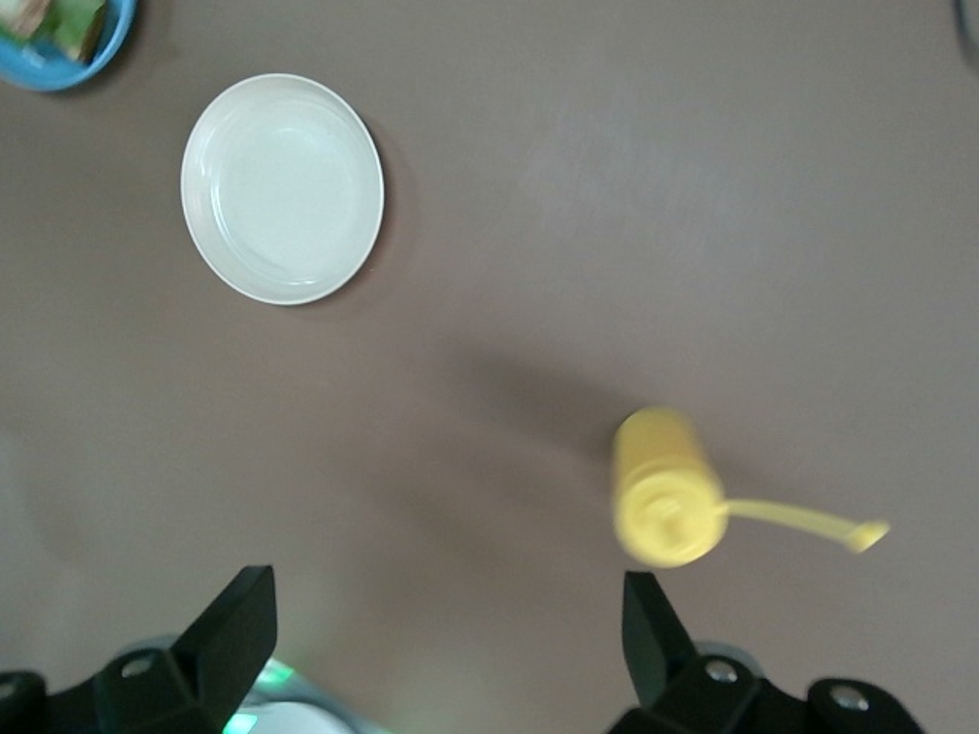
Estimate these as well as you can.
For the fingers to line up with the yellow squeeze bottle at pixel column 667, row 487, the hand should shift 0.118 metres to the right.
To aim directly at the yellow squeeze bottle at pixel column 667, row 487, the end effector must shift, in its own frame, down.
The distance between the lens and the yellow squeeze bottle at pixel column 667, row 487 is 0.357 metres.
